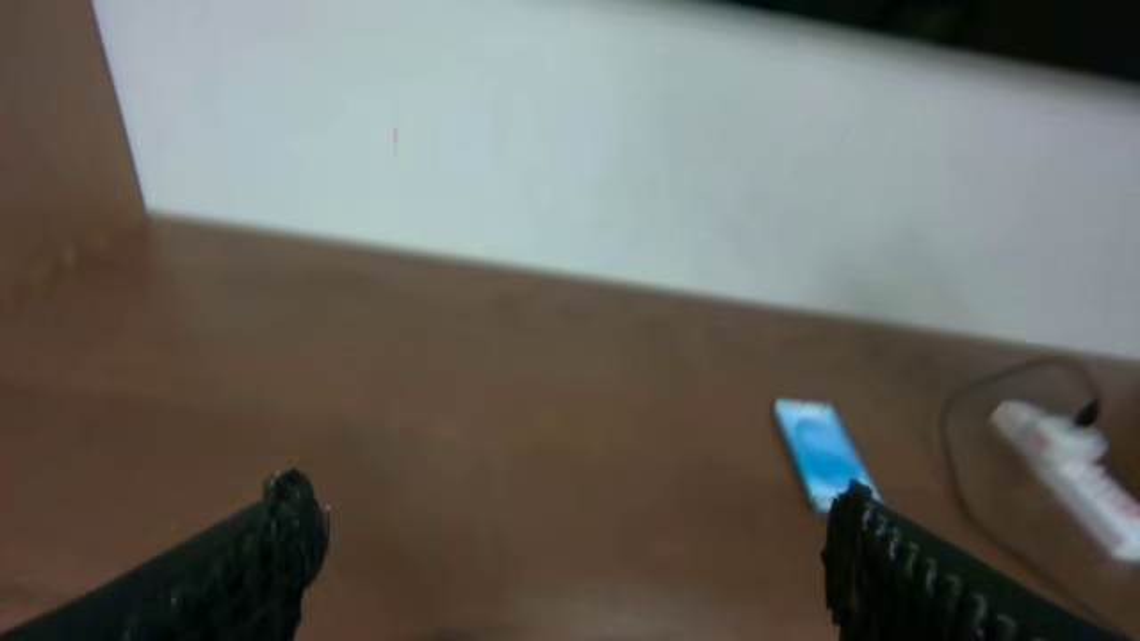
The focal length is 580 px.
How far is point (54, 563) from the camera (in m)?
0.401
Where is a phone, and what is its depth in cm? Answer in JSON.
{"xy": [825, 456], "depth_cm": 61.7}
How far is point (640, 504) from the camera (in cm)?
53.4
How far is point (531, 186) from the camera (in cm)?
78.8
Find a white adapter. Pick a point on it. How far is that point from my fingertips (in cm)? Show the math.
Where the fingertips would meet: pixel (569, 526), depth: about 9.5 cm
White adapter: pixel (1062, 447), depth: about 63.7 cm
Forward = object depth - fingertip depth = 63.7 - 9.5 = 54.2 cm
Right of the fingertips: about 54.3 cm
Down from the fingertips: about 10.7 cm
Straight-line distance = sqrt(forward^2 + right^2 + down^2) = sqrt(54.2^2 + 54.3^2 + 10.7^2) = 77.5 cm
